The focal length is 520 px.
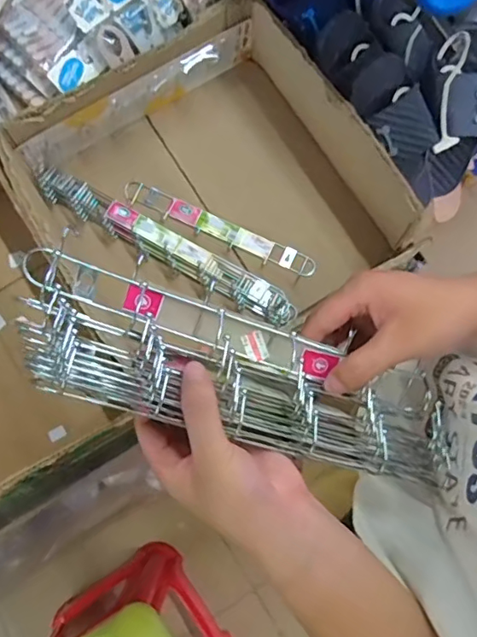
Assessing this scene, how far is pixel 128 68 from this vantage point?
29.17 inches

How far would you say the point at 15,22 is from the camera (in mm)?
810

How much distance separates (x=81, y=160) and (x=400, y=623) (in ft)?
2.50

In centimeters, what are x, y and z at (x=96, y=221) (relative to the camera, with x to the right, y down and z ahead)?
(-22.3, -15.2, 80.5)

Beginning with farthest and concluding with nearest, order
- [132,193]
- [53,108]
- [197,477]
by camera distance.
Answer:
[132,193] > [53,108] > [197,477]

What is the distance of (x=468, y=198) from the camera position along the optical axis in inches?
59.84

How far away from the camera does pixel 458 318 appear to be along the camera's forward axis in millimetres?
366

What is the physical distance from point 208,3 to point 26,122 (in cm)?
32.8

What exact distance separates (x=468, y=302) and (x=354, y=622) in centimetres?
22.7

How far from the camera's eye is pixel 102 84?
0.73 metres

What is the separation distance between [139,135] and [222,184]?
165 mm

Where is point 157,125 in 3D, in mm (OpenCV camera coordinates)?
(-133, -316, 841)

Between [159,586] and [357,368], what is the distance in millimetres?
1207

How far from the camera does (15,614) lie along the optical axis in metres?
1.43

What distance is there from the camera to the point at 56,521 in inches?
48.49

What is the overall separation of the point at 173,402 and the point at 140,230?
18.61 inches

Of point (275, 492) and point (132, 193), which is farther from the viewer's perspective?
point (132, 193)

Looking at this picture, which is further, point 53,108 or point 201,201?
point 201,201

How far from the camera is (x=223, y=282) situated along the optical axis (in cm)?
77.3

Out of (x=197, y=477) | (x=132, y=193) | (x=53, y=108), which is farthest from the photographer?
(x=132, y=193)

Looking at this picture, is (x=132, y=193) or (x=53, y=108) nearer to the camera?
(x=53, y=108)

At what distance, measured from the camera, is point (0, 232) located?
800 mm

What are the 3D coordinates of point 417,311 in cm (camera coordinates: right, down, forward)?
(12.6, -0.6, 36.9)
